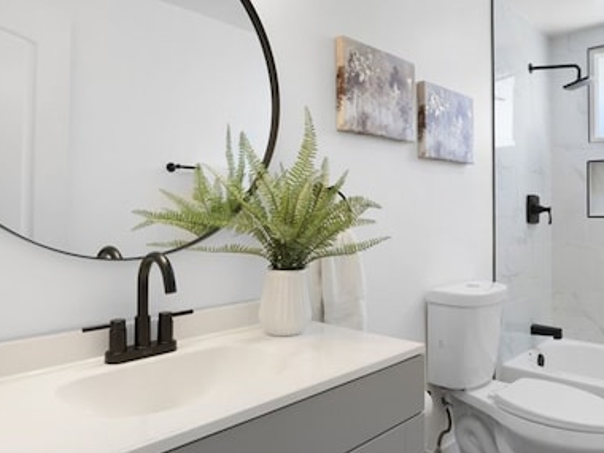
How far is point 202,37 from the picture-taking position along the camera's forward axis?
54.6 inches

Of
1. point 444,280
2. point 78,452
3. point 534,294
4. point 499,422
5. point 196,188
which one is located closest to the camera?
point 78,452

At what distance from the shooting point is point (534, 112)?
3021 millimetres

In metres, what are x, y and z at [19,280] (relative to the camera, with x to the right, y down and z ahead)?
(-0.58, 0.11, 1.12)

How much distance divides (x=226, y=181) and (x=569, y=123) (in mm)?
2759

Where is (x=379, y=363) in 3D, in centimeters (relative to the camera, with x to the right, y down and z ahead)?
(18, 30, 110)

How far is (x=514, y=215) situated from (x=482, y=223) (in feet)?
1.42

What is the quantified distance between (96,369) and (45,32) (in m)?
0.73

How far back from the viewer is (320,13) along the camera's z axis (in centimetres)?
166

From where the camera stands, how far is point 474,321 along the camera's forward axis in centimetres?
197

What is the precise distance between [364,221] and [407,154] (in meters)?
0.74

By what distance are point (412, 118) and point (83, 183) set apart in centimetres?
127

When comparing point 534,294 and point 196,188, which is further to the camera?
point 534,294

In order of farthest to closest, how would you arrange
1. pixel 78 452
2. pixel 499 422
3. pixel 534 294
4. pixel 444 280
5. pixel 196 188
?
1. pixel 534 294
2. pixel 444 280
3. pixel 499 422
4. pixel 196 188
5. pixel 78 452

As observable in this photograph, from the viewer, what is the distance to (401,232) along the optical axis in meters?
1.97

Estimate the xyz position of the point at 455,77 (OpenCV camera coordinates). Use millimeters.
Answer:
(738, -717, 2277)

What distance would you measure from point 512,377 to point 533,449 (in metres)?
0.77

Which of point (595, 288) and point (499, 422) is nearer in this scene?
point (499, 422)

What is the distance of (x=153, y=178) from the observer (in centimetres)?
131

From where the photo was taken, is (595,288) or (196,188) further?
(595,288)

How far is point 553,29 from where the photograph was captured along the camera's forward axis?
3.08 m

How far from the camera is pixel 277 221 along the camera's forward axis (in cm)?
127

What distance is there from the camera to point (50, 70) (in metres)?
1.15
